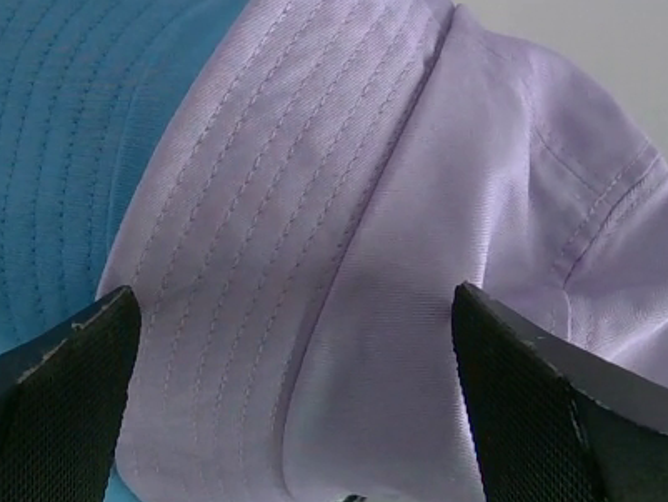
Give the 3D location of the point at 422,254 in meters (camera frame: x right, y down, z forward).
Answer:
(0.021, 0.001, 0.155)

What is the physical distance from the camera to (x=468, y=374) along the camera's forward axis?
0.453 feet

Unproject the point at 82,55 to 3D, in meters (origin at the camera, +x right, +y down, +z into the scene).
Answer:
(-0.072, -0.056, 0.179)

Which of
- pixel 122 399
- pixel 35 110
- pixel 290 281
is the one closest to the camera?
pixel 122 399

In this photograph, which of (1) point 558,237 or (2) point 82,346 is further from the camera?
(1) point 558,237

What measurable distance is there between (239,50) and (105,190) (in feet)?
0.179

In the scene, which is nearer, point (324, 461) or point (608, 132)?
point (324, 461)

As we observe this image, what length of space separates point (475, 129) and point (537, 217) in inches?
1.22

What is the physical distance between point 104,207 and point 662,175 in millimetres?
155

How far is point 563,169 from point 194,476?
12.9 centimetres

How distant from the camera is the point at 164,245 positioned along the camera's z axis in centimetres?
14.5

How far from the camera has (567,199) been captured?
0.594 feet

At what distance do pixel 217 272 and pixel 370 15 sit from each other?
76 millimetres

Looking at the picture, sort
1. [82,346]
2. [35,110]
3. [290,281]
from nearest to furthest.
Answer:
[82,346]
[290,281]
[35,110]

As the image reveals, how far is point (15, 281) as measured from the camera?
0.172m

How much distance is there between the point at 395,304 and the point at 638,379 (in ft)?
0.216

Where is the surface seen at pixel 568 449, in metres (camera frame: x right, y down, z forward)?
(0.031, 0.026, 0.088)

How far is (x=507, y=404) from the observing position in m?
0.114

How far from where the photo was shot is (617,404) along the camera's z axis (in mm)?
83

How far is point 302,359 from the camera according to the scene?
0.156 meters

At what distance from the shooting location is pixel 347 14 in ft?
0.527

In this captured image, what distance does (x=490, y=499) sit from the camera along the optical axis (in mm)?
124

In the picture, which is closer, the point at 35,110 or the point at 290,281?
the point at 290,281
